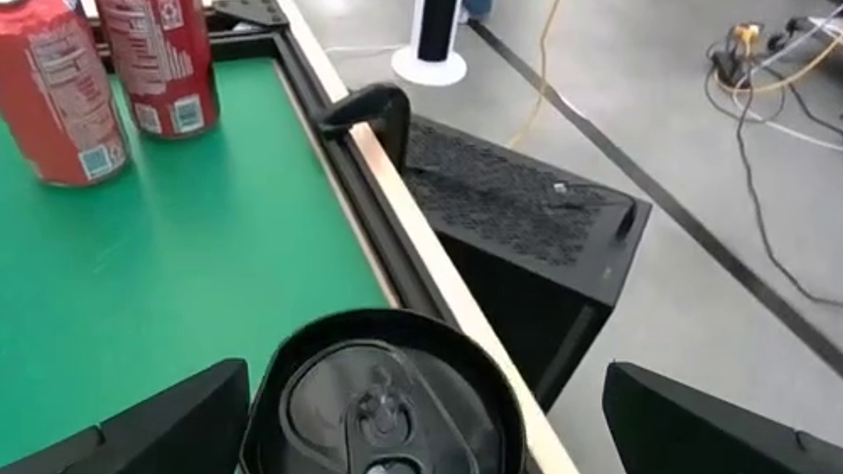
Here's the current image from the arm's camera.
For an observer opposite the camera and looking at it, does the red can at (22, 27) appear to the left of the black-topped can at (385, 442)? no
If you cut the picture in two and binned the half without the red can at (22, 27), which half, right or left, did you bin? right
